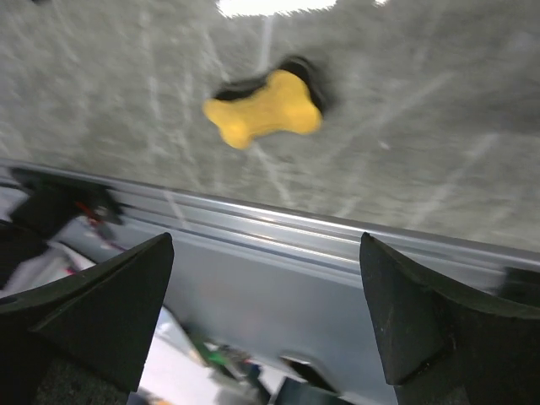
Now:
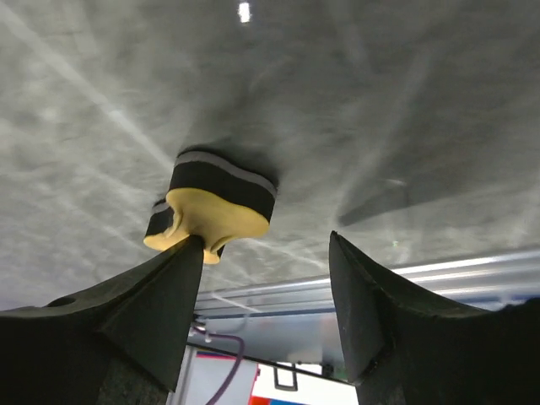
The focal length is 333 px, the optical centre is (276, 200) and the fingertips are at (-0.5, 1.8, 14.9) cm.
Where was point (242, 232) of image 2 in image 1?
[291, 124]
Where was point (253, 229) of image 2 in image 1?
[299, 123]
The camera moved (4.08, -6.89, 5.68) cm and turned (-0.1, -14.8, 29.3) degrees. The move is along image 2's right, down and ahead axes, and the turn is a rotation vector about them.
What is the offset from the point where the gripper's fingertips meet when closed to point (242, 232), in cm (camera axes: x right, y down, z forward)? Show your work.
Match in image 1: (291, 124)
Lens distortion: small
Corrected for the turn = (291, 124) rotated by (0.1, 14.8, -29.3) degrees = (335, 102)
Shift in y = 102 − 232 = -130 px
Pixels from centre = 102 − 200 = -98 px
Depth = (focal length × move down − pixels from centre × move ahead) ÷ shift = (333 × (-6.89) − (-98) × 5.68) ÷ (-130) = (-2294.37 − (-556.64)) ÷ (-130) = -1737.73 ÷ (-130) = 13.4 cm
Right of the camera = (x − centre x) × depth ÷ focal length = (242 − 276) × 13.4 ÷ 333 = -1.4 cm
Down from the camera = (y − centre y) × depth ÷ focal length = (232 − 200) × 13.4 ÷ 333 = 1.3 cm
Offset = (right, down, depth) − fingertips = (-1.4, 1.3, 13.4) − (-0.5, 1.8, 14.9) = (-0.9, -0.5, -1.5) cm
Between the fingers? maybe
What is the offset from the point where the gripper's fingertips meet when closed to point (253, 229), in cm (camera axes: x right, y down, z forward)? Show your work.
Match in image 1: (299, 123)
Lens distortion: small
Corrected for the turn = (299, 123) rotated by (0.1, 14.8, -29.3) degrees = (342, 96)
Shift in y = 96 − 229 = -133 px
Pixels from centre = 96 − 200 = -104 px
Depth = (focal length × move down − pixels from centre × move ahead) ÷ shift = (333 × (-6.89) − (-104) × 5.68) ÷ (-133) = (-2294.37 − (-590.72)) ÷ (-133) = -1703.65 ÷ (-133) = 12.8 cm
Right of the camera = (x − centre x) × depth ÷ focal length = (253 − 276) × 12.8 ÷ 333 = -0.9 cm
Down from the camera = (y − centre y) × depth ÷ focal length = (229 − 200) × 12.8 ÷ 333 = 1.1 cm
Offset = (right, down, depth) − fingertips = (-0.9, 1.1, 12.8) − (-0.5, 1.8, 14.9) = (-0.4, -0.7, -2.1) cm
Between the fingers? no
